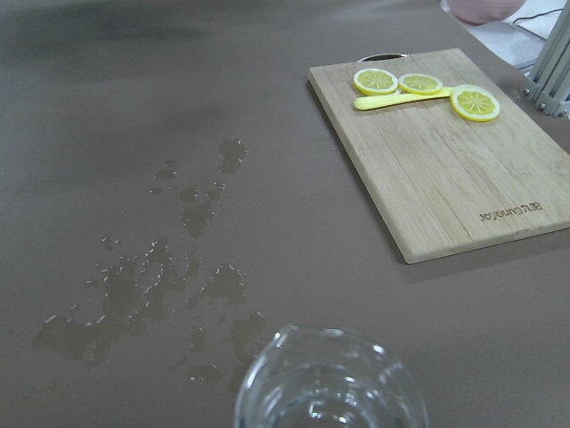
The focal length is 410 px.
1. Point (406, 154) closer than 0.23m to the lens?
Nope.
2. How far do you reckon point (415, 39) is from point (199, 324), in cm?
57.2cm.
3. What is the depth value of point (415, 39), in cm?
67.2cm.
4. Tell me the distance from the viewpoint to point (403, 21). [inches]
28.0in.
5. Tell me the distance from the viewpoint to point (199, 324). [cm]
34.8cm.
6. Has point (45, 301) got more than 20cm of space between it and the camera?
Yep.
